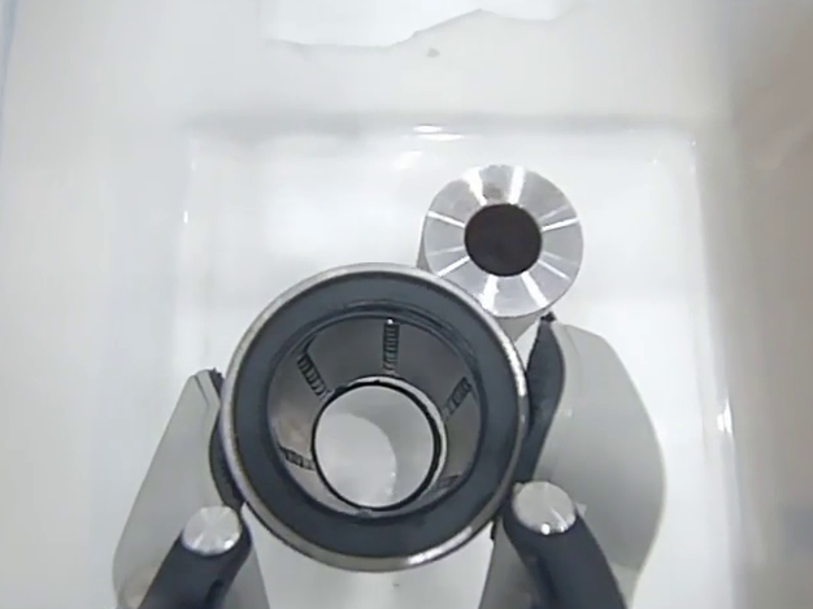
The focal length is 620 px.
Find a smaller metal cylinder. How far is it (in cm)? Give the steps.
Position in the image: (499, 233)
Endpoints: (441, 190), (569, 288)
Apparent size = sqrt((569 - 441)^2 + (288 - 190)^2) = 161 px
Actual size: about 3.8 cm
Depth = focal length * actual size / apparent size = 620 * 3.8 / 161 = 14.6 cm
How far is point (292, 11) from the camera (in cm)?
15.6
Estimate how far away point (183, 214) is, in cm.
19.6
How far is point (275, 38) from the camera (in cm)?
16.6
